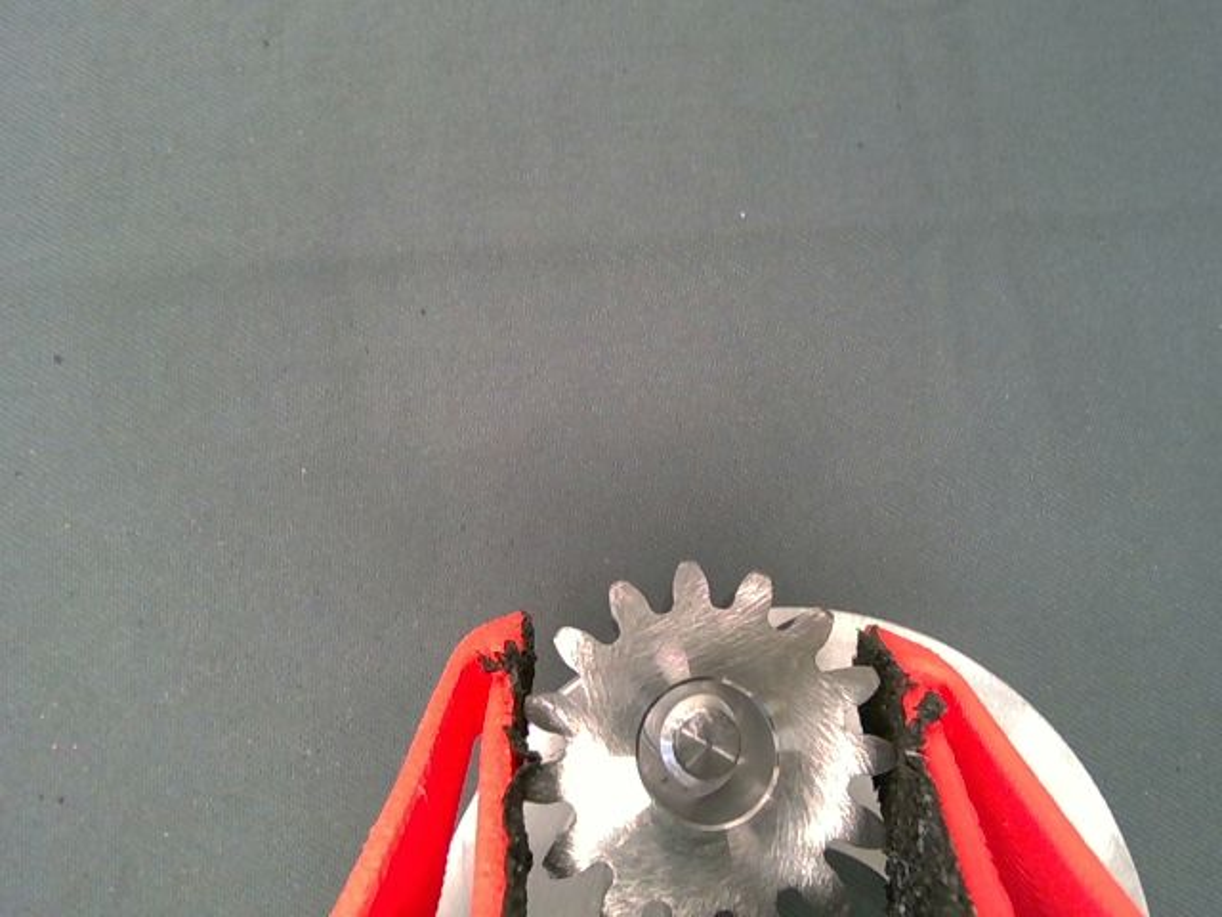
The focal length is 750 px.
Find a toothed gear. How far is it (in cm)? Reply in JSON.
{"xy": [711, 812], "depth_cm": 7.9}
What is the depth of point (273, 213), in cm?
15.3
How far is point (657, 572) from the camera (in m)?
0.148
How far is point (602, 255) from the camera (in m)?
0.157
